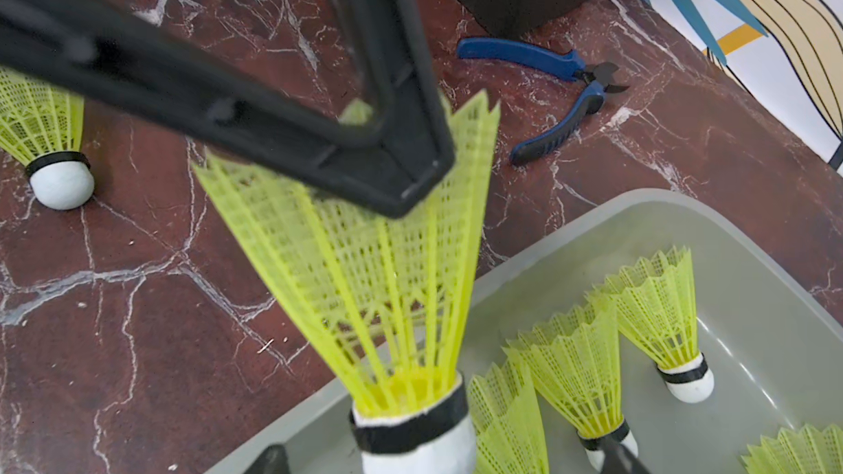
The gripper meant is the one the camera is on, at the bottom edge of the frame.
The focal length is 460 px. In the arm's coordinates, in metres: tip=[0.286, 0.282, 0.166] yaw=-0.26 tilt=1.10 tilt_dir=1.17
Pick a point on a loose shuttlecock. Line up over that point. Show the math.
Loose shuttlecock: pixel (25, 119)
Going straight down, the gripper lands at: (446, 467)
Error right in the picture: about -0.193 m
Error up in the picture: about 0.155 m
Picture right, in the arm's axes = (cos(yaw), sin(yaw)) = (cos(-0.26), sin(-0.26)) = (0.966, -0.257)
Picture up, in the arm's axes = (-sin(yaw), cos(yaw)) = (0.257, 0.966)
Move = error right * picture right + error up * picture up = -0.193 * (0.966, -0.257) + 0.155 * (0.257, 0.966) = (-0.147, 0.199) m
New position = tip + move = (0.286, 0.282) + (-0.147, 0.199) = (0.139, 0.481) m
Distance to move = sqrt((-0.147)^2 + 0.199^2) = 0.247 m
Already lined up (within 0.02 m)? 0.247 >= 0.02, so no
